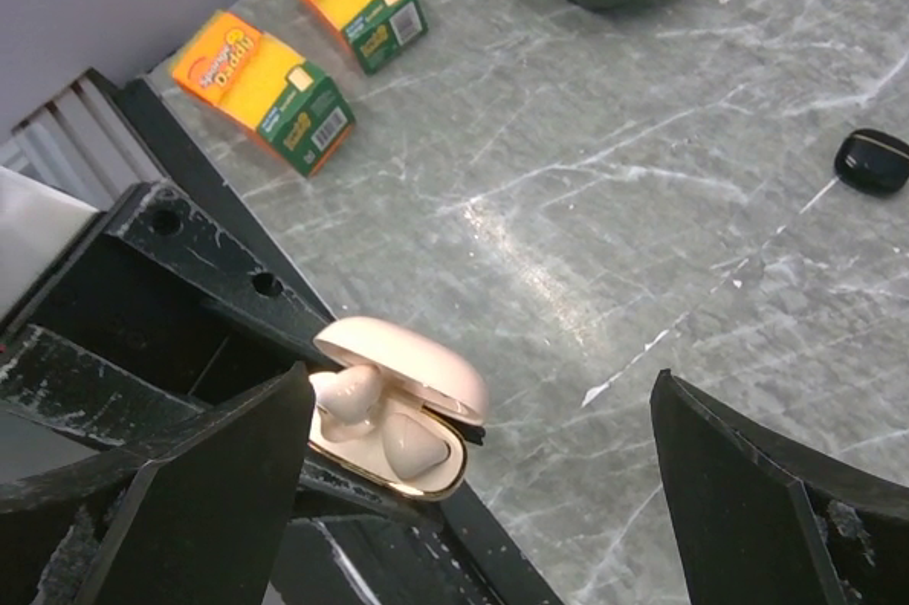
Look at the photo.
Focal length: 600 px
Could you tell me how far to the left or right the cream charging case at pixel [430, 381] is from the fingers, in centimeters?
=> Left by 1.3 cm.
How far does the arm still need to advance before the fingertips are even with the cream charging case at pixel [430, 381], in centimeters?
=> 0.7 cm.
